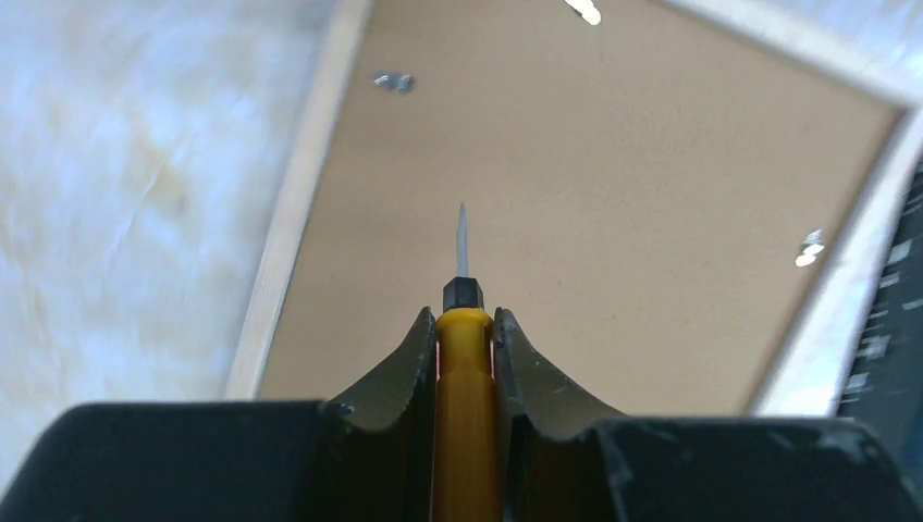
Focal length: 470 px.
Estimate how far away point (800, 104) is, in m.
0.287
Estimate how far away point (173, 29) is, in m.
0.248
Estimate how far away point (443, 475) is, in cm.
9.0
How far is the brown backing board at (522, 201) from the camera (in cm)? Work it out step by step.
Real size ≈ 33.3 cm
Endpoints: (318, 193), (843, 215)
Size in pixels = sqrt((843 - 318)^2 + (215 - 193)^2) = 525 px
Depth = focal length * real size / size in pixels = 470 * 33.3 / 525 = 29.8 cm
